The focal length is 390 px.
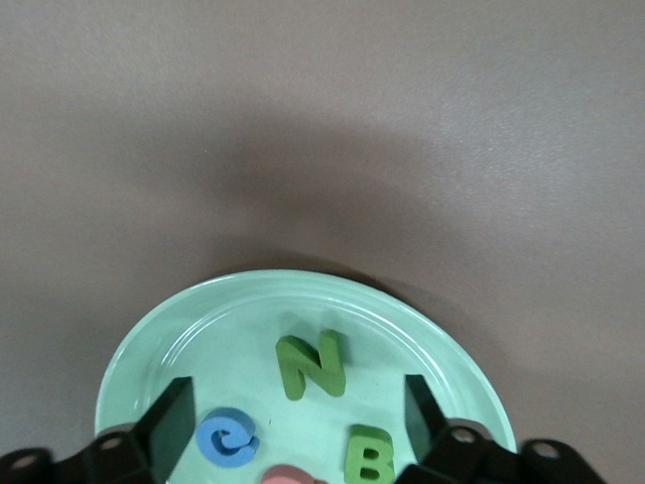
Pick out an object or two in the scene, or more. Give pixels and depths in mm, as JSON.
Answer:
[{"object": "mint green plate", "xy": [181, 333], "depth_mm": 188}]

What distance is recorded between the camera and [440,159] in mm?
164

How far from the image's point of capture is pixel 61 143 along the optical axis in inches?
7.37

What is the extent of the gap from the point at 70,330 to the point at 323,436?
14.8 cm

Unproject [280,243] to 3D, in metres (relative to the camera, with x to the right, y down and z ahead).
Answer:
(-0.021, 0.000, 0.182)

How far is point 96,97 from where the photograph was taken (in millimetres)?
180

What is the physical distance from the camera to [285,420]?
0.20 meters

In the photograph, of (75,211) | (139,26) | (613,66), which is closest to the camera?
(613,66)

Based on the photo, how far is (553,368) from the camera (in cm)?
17.7

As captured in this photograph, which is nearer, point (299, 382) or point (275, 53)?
point (275, 53)

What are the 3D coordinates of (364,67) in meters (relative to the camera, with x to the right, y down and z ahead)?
(0.016, -0.073, 0.161)

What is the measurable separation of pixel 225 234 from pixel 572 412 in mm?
183

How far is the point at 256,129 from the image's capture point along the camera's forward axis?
17.3 centimetres

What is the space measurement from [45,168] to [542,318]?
0.809 ft

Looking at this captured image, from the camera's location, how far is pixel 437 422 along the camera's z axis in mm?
115

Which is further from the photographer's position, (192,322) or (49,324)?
(49,324)

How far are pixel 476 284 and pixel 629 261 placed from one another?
0.06 meters

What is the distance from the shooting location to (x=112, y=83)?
0.18 m
